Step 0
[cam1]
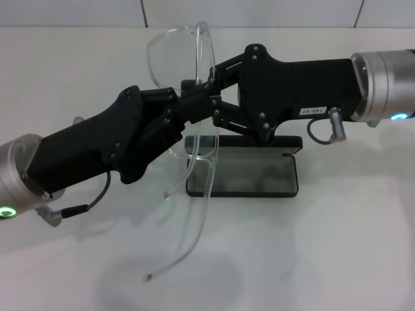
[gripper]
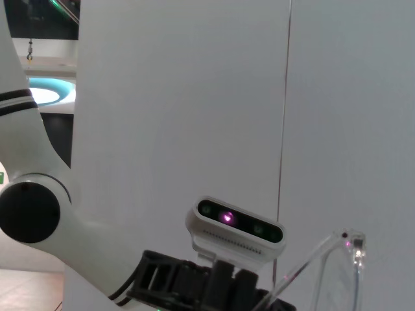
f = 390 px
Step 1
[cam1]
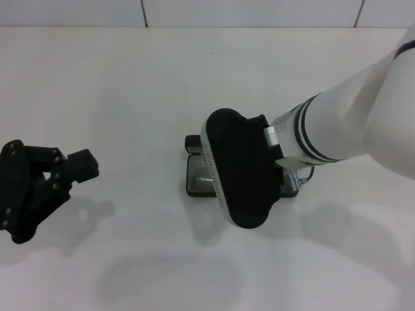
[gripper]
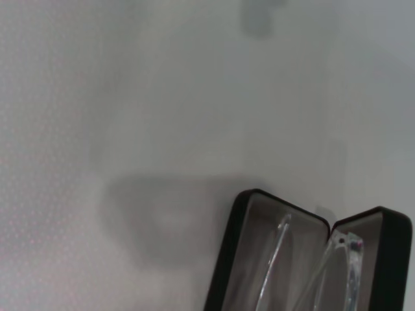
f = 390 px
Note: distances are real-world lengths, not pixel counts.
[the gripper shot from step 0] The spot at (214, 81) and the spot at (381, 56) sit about 30.5 cm from each other.
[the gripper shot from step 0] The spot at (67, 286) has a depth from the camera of 77.5 cm.
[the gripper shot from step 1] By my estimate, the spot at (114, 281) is 20.7 cm from the camera.
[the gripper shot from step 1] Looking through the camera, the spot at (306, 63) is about 30.0 cm away.
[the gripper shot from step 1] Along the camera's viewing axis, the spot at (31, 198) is 19.2 cm out.
